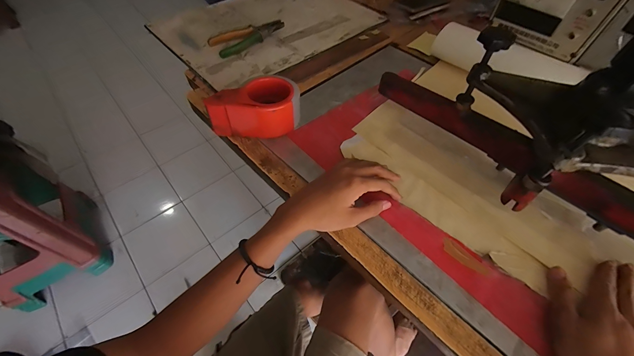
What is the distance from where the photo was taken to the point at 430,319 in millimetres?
300

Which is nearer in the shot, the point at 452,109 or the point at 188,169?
the point at 452,109

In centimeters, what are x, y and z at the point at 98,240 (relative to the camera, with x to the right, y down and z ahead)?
(-98.2, 28.0, 123.2)

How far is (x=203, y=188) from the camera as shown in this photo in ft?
4.767

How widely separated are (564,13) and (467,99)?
25.4 cm

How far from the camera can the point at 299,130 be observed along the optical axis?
1.523ft

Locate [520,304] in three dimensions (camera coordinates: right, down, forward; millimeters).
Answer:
(225, 140, 303)

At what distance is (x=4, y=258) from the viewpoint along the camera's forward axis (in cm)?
122.8

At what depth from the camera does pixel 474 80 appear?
1.106 feet

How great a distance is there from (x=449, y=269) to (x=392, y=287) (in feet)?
0.242

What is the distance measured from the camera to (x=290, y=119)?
0.436 m

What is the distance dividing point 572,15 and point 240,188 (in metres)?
1.395

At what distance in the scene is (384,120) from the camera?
1.579ft

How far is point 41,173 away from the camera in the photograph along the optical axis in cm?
97.4

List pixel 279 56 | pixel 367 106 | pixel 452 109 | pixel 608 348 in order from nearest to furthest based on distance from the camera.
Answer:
pixel 608 348 < pixel 452 109 < pixel 367 106 < pixel 279 56

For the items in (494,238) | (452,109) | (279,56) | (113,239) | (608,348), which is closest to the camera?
(608,348)

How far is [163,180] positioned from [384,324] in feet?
4.491

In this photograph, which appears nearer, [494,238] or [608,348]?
[608,348]

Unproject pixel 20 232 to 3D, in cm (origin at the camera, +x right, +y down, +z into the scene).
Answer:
(-96.5, 17.9, 89.2)

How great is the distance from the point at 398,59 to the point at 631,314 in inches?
21.11

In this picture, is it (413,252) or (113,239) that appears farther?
(113,239)

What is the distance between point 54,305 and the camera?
1196 millimetres

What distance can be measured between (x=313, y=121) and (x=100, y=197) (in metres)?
1.465
